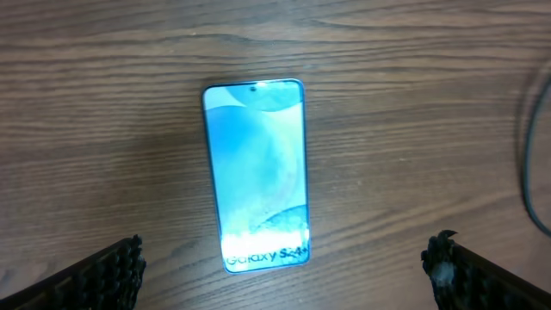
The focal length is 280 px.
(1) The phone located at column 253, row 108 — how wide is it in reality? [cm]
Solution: 7.3 cm
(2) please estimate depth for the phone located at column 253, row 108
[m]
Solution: 0.206 m
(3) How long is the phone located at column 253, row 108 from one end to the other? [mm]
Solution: 156 mm
